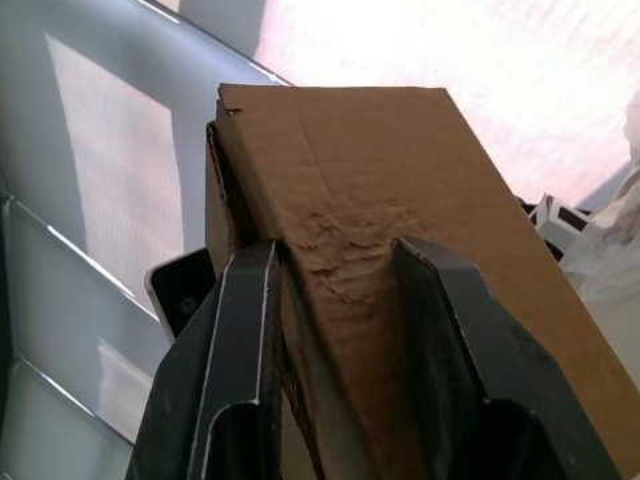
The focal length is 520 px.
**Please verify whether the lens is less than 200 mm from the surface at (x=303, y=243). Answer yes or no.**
yes

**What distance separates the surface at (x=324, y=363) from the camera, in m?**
0.093 m

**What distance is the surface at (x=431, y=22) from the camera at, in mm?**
827 mm

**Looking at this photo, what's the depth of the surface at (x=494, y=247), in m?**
0.120 m

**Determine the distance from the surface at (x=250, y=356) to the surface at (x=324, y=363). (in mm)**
28 mm

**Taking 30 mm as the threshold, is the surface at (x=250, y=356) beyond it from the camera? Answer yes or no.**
yes

